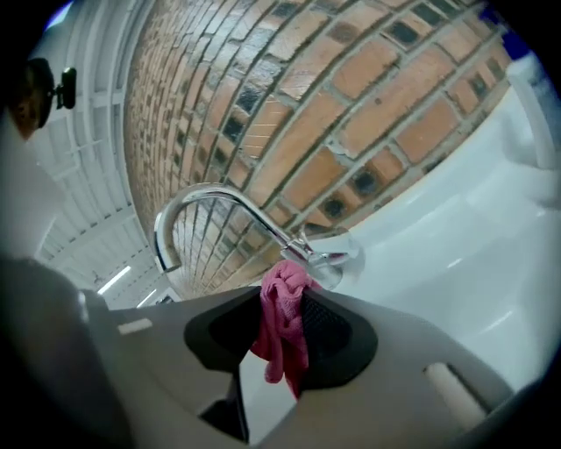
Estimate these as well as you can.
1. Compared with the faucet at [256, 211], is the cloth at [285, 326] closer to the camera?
Yes.
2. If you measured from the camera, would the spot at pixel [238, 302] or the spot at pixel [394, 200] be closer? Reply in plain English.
Between the spot at pixel [238, 302] and the spot at pixel [394, 200], the lens is nearest to the spot at pixel [238, 302].
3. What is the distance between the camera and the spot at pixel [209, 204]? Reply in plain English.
The spot at pixel [209, 204] lies at roughly 36.6 centimetres from the camera.
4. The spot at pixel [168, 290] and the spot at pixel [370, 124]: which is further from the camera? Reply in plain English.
Of the spot at pixel [168, 290] and the spot at pixel [370, 124], the one with the larger depth is the spot at pixel [168, 290].
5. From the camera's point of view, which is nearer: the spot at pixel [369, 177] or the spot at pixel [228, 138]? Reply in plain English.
In this photo, of the spot at pixel [369, 177] and the spot at pixel [228, 138], the one closer to the camera is the spot at pixel [369, 177].
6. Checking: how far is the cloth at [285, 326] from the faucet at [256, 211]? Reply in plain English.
Measured in 3D, the distance from the cloth at [285, 326] to the faucet at [256, 211] is 15.0 centimetres.
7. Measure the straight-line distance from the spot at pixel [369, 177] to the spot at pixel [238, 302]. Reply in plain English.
The distance separating the spot at pixel [369, 177] and the spot at pixel [238, 302] is roughly 21.6 centimetres.
